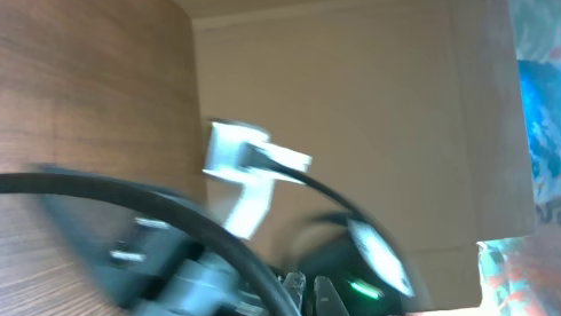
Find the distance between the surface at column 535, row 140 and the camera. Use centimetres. 213.1 centimetres.
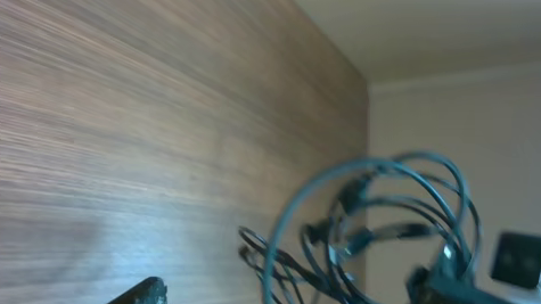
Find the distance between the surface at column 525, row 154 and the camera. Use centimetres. 76.8 centimetres.
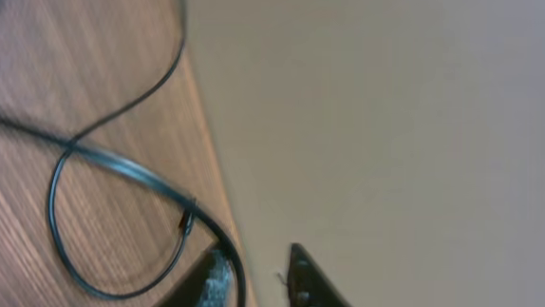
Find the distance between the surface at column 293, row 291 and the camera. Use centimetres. 7.8 centimetres.
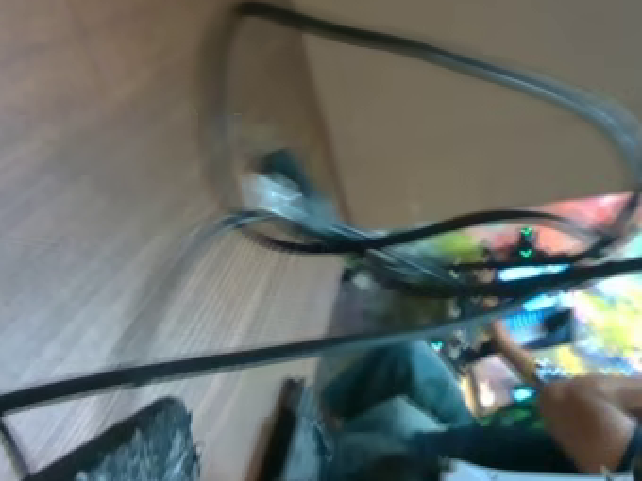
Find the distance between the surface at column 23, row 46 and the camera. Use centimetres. 35.7 centimetres.
